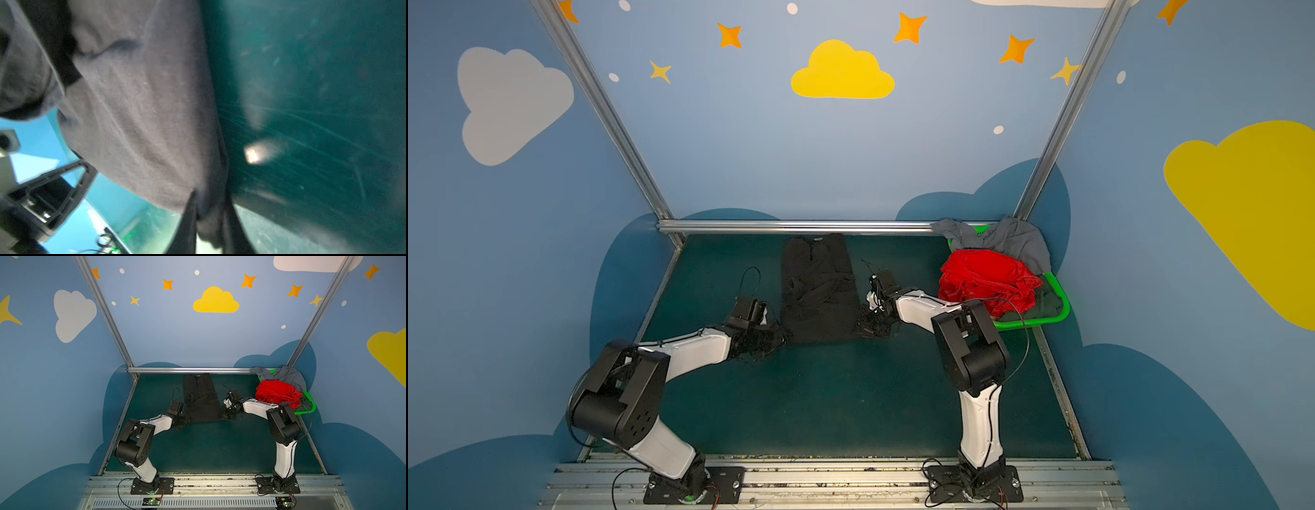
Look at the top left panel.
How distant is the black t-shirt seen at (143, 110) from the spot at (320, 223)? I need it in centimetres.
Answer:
Just about 10.1 cm.
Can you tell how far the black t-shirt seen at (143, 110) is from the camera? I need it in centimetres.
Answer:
Close to 7.7 cm.
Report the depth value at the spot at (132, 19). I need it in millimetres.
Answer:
Depth: 68 mm.
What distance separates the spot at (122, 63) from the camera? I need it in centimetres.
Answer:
It's 7.2 cm away.
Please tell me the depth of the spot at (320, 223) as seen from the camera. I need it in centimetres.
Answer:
I'd estimate 6.7 cm.
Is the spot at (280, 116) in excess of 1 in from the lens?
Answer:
yes
